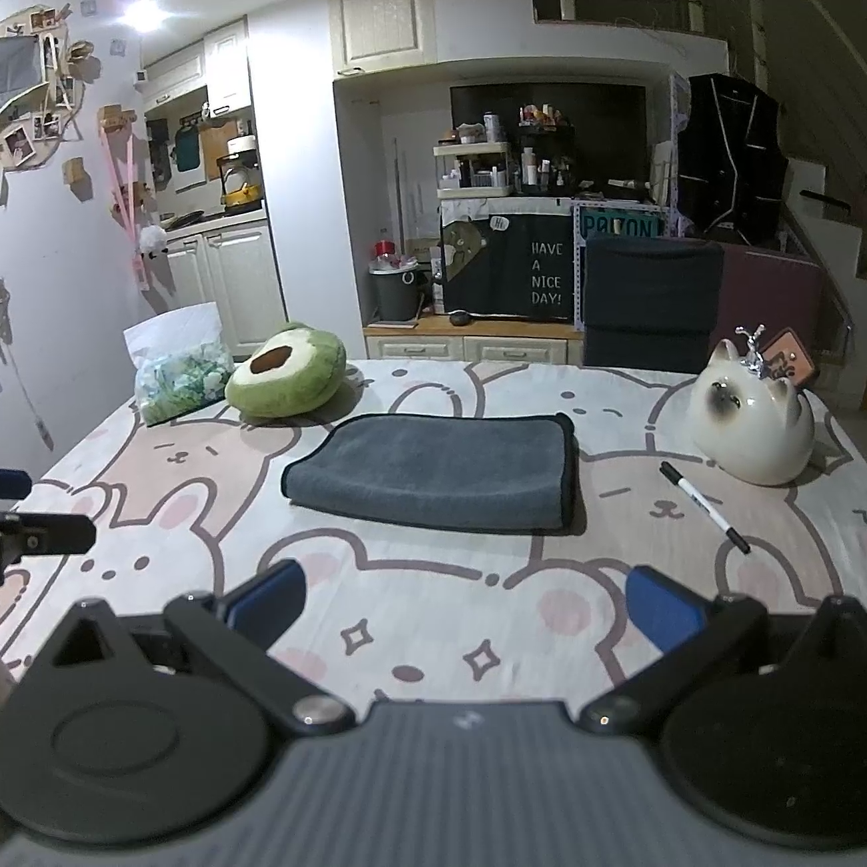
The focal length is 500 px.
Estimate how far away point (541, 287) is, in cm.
217.3
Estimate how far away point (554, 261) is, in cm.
208.3
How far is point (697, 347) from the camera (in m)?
1.273
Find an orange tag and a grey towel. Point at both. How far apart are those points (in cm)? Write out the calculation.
Orange tag: at (787, 359), depth ≈ 47.1 cm
Grey towel: at (421, 471), depth ≈ 53.2 cm
Offset across the image ≈ 43.2 cm
Depth offset = 53.2 - 47.1 = 6.1 cm
Distance = sqrt(offset across the image^2 + depth offset^2) = sqrt(43.2^2 + 6.1^2) = 43.6 cm
